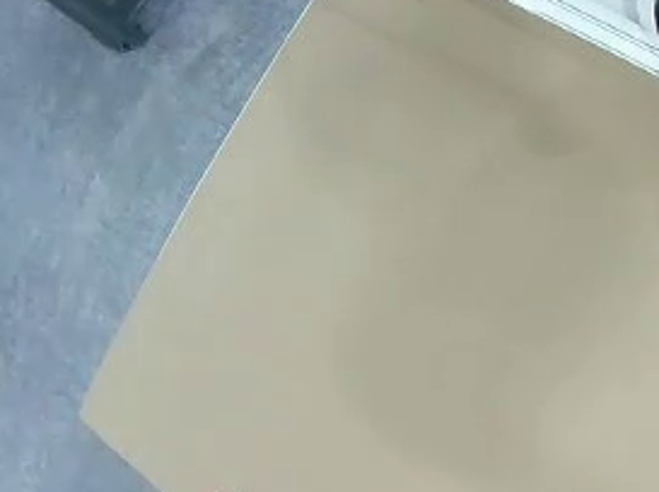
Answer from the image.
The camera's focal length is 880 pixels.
- the spot at (47, 334) distance from lens: 1759 millimetres
- the spot at (411, 285) to the spot at (471, 319) straight line: 47 millimetres
- measured depth of the spot at (411, 285): 576 millimetres
- the spot at (257, 271) depth value: 620 millimetres
- estimated 3D distance, the spot at (257, 271) to the spot at (47, 334): 1274 millimetres
- sensor-to-spot at (471, 319) distance: 558 millimetres
- distance camera to the spot at (348, 411): 585 millimetres
- the spot at (435, 399) z-depth: 563 millimetres
